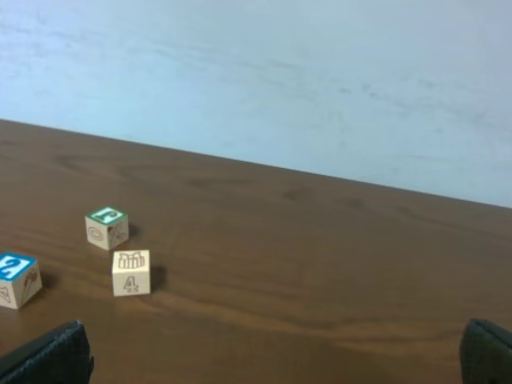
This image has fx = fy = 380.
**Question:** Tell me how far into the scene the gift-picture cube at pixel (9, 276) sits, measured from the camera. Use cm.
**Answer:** The estimated depth of the gift-picture cube at pixel (9, 276) from the camera is 29.2 cm.

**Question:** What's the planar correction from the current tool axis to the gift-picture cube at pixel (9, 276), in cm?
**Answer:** To line the gripper up with the gift-picture cube at pixel (9, 276) in its own frame, it should move 20.1 cm left and 9.7 cm down.

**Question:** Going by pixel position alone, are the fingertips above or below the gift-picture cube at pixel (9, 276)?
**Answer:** The fingertips appear below the gift-picture cube at pixel (9, 276) in the photo.

